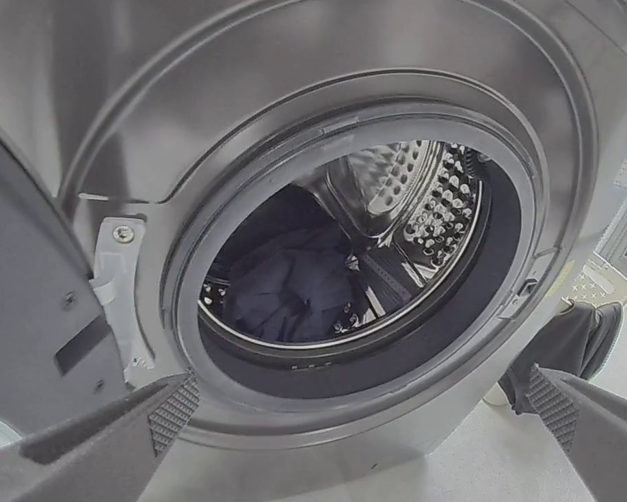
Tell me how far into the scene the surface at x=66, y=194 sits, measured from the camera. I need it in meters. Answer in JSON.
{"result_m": 0.158}
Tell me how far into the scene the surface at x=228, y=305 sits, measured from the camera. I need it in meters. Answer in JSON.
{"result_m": 0.481}
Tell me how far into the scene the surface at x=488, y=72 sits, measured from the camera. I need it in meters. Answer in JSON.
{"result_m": 0.180}
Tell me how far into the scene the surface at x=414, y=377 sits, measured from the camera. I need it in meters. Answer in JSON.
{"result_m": 0.383}
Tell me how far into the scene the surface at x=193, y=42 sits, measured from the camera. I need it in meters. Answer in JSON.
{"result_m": 0.132}
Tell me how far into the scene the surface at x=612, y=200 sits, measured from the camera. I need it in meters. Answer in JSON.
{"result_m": 0.302}
